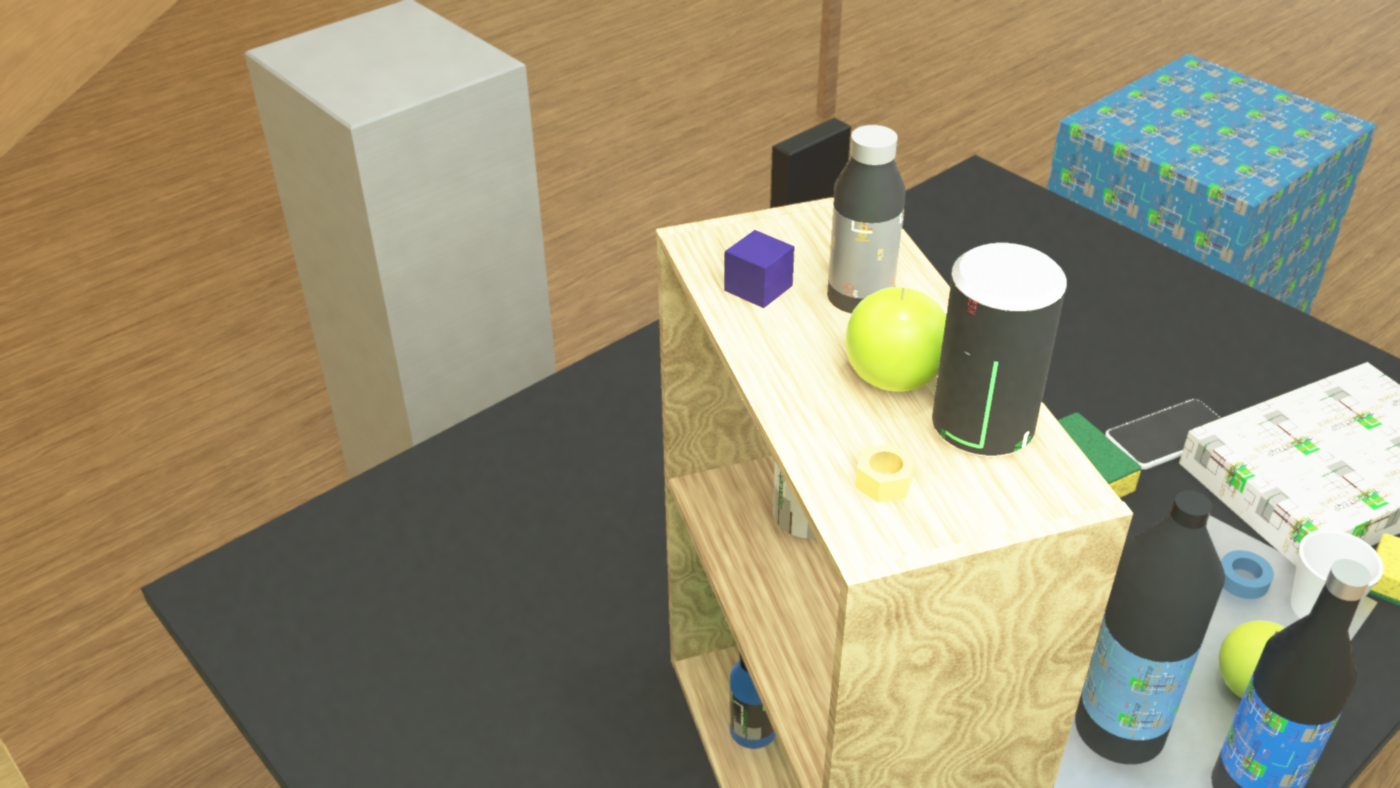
i need the depth for the bottle at pixel (1151, 634)
Answer in feet. Reply in plain English.
From the lens, the bottle at pixel (1151, 634) is about 3.8 feet away.
Let me know the depth of the nut at pixel (883, 482). Answer in feet. Reply in plain English.
The nut at pixel (883, 482) lies at roughly 2.6 feet from the camera.
i need the depth for the block at pixel (759, 268)
Answer in feet. Reply in plain English.
Along the camera's viewing axis, the block at pixel (759, 268) is 3.1 feet out.
What is the depth value of the surface at (13, 694)? Answer in feet. Reply in plain English.
Judging by eye, the surface at (13, 694) is 7.5 feet from the camera.
what is distance of the surface at (852, 178) to the camera
Answer in feet. Reply in plain English.
The surface at (852, 178) has a depth from the camera of 2.9 feet.
